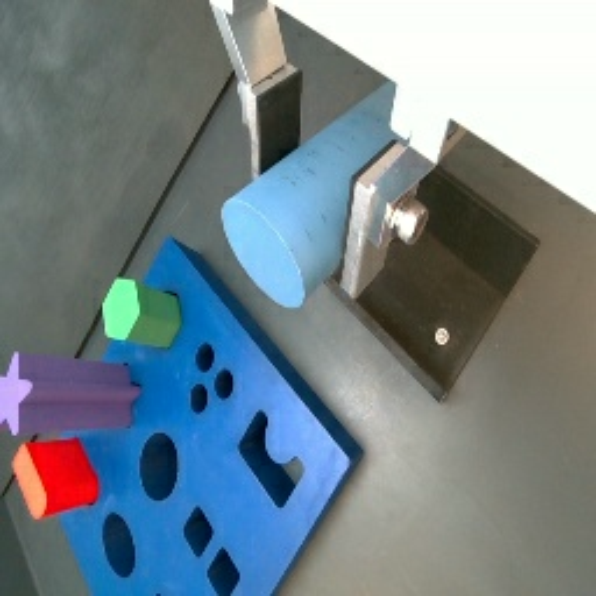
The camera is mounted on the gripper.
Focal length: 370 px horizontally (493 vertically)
What distance separates the spot at pixel column 138, row 504 from the camera?
Answer: 32.0 cm
Which is closer to the camera if you compare the spot at pixel column 371, row 264 and the spot at pixel column 573, row 252?
Answer: the spot at pixel column 371, row 264
Which is farther out, the spot at pixel column 180, row 334 or the spot at pixel column 292, row 52?
Answer: the spot at pixel column 292, row 52
Looking at this photo, would you say the spot at pixel column 194, row 285 is nearer to the camera than the spot at pixel column 403, row 501? Return a boolean.
Answer: false
Estimate how far the spot at pixel column 292, row 52 lies from the spot at pixel column 138, row 504 in the physical scene.
Answer: 36.5 cm
